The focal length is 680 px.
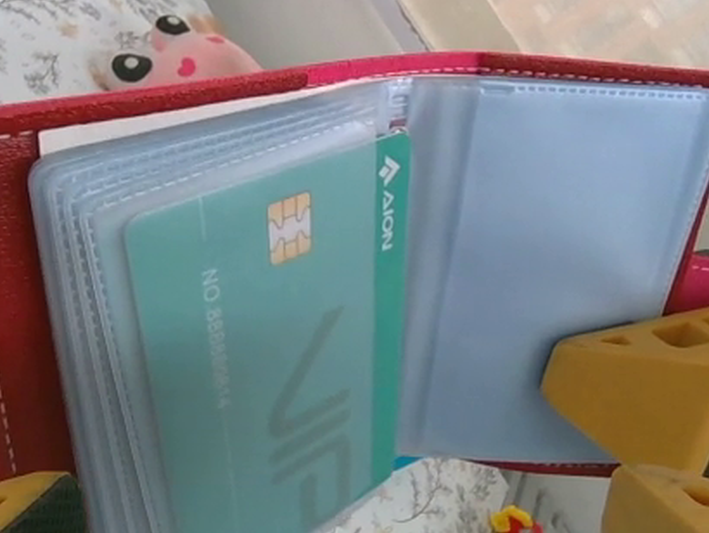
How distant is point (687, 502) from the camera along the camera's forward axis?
7.9 centimetres

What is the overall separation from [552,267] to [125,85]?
1.399ft

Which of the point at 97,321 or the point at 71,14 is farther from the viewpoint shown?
the point at 71,14

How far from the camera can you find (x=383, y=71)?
0.124 meters

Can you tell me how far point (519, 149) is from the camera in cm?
13.7

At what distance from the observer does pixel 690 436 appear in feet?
0.480

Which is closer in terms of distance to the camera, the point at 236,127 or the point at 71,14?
the point at 236,127

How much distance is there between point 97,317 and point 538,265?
96mm

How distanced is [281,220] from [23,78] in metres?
0.406

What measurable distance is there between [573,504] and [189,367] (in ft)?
2.558

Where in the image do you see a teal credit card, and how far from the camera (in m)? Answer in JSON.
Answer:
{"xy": [275, 371], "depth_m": 0.121}

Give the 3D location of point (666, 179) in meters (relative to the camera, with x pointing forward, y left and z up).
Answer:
(0.146, -0.066, 0.019)

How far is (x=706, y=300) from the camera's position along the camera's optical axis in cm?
16.9

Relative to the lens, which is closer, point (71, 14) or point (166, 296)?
point (166, 296)

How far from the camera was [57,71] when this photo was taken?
1.549 feet

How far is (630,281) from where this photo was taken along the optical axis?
0.158 meters

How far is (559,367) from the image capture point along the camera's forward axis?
0.526 feet

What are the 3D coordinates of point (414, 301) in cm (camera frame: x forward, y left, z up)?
(15.1, -1.3, -0.8)
